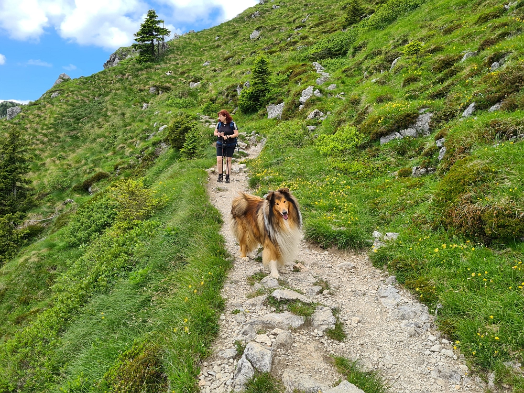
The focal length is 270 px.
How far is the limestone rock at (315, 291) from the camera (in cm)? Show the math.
Opposite edges: (307, 293), (322, 287)
Actual size ≈ 31.0 cm
Size in pixels = √((322 − 307)² + (293 − 287)²) = 16 px
Depth = focal length × actual size ÷ size in pixels = 270 × 31.0 ÷ 16 = 523.1 cm
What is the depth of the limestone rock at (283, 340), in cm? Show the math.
Opposite edges: (273, 342), (293, 342)
Actual size ≈ 28.6 cm
Size in pixels = 293 − 273 = 20 px
Depth = focal length × actual size ÷ size in pixels = 270 × 28.6 ÷ 20 = 386.1 cm
